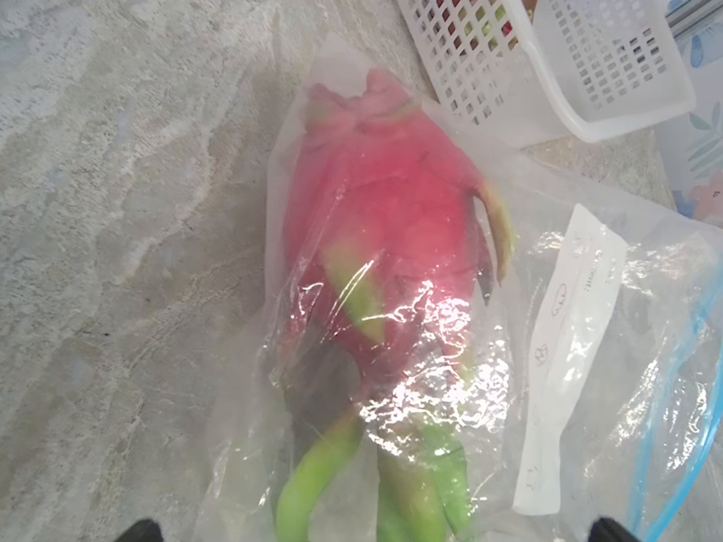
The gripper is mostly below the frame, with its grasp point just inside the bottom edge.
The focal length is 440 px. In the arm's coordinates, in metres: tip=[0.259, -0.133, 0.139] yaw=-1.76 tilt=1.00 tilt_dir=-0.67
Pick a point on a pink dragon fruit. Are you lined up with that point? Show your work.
Pink dragon fruit: pixel (386, 239)
Going straight down, the gripper lands at: (206, 502)
Offset right in the image: about 0.028 m
Offset up in the image: about 0.088 m
Image right, in the arm's axes = (cos(yaw), sin(yaw)) = (cos(-1.76), sin(-1.76)) = (-0.188, -0.982)
Image up, in the arm's axes = (-sin(yaw), cos(yaw)) = (0.982, -0.188)
Move = offset right * image right + offset up * image up = 0.028 * (-0.188, -0.982) + 0.088 * (0.982, -0.188) = (0.081, -0.044) m
Goal = tip + move = (0.259, -0.133) + (0.081, -0.044) = (0.340, -0.177) m
Length of the move = sqrt(0.081^2 + (-0.044)^2) = 0.092 m
Lined up (within 0.02 m)? 0.092 >= 0.02, so no
